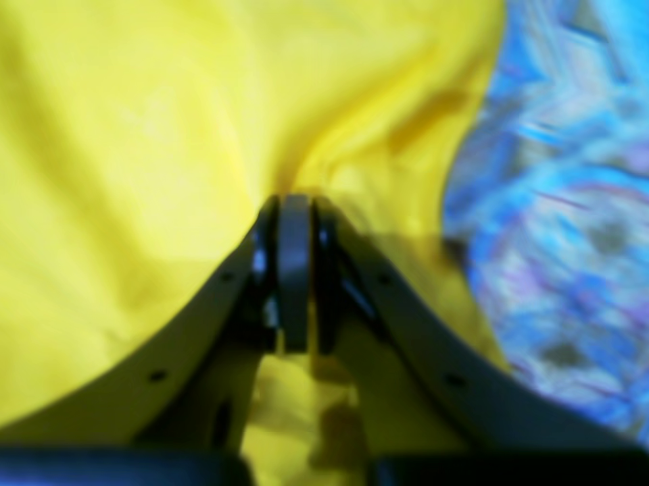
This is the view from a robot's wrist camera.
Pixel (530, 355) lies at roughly 13.8cm from the camera.
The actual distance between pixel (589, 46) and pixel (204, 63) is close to 13.1cm.
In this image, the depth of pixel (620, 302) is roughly 13.8cm.
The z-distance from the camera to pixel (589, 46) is 13.1cm.
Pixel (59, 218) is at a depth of 12.3cm.
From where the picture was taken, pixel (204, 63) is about 12.3cm away.
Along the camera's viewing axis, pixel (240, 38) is 12.3cm out.
